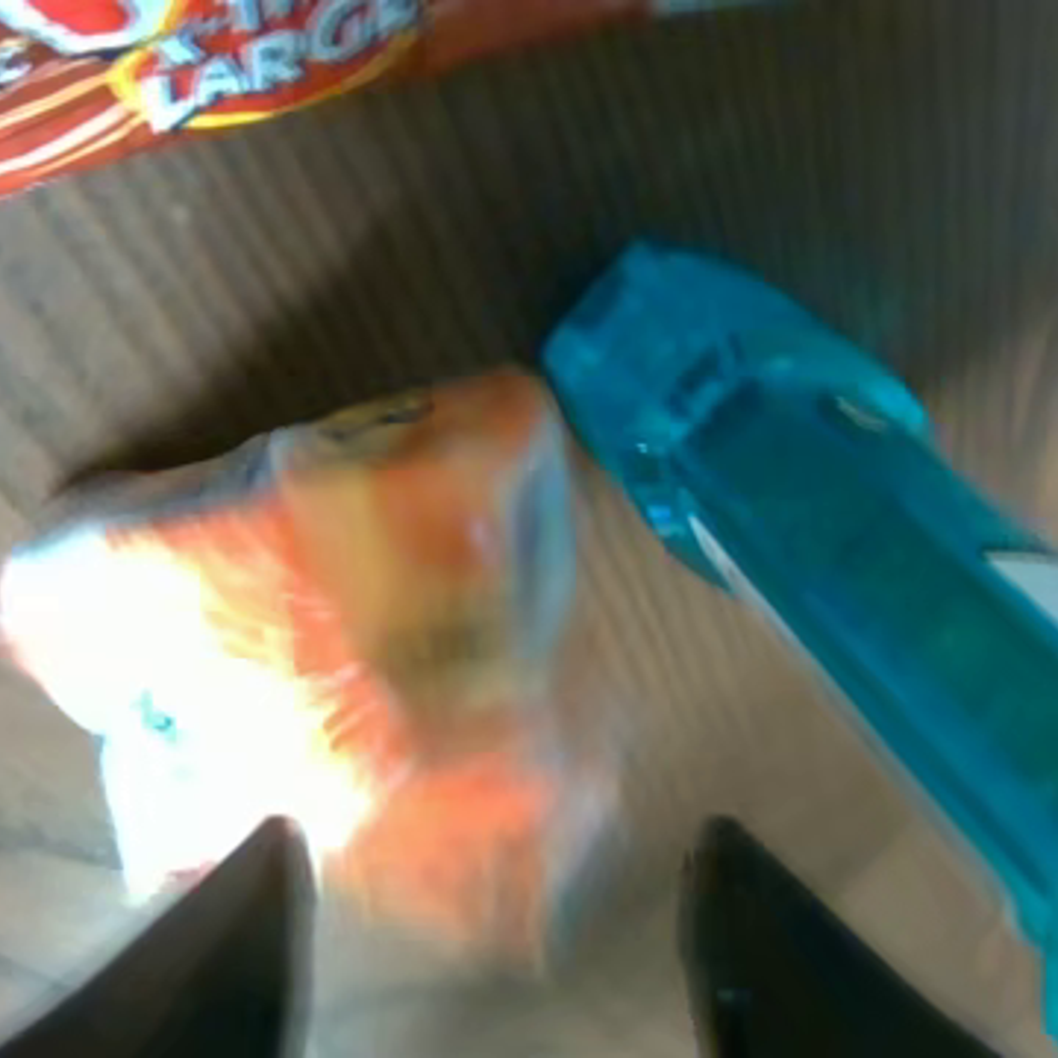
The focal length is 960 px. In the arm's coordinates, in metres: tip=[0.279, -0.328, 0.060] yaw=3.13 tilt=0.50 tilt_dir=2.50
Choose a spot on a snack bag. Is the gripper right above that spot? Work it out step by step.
Snack bag: pixel (236, 568)
Spot straight below the gripper: (384, 666)
Error right in the image ≈ -0.014 m
Error up in the image ≈ 0.012 m
Image right, in the arm's axes = (cos(yaw), sin(yaw)) = (cos(3.13), sin(3.13)) = (-1.000, 0.012)
Image up, in the arm's axes = (-sin(yaw), cos(yaw)) = (-0.012, -1.000)
Move = error right × image right + error up × image up = -0.014 × (-1.000, 0.012) + 0.012 × (-0.012, -1.000) = (0.014, -0.012) m
Goal = tip + move = (0.279, -0.328) + (0.014, -0.012) = (0.293, -0.340) m
Distance to move = √(0.014² + (-0.012)²) = 0.018 m
Lined up (within 0.02 m)? 0.018 < 0.02, so yes
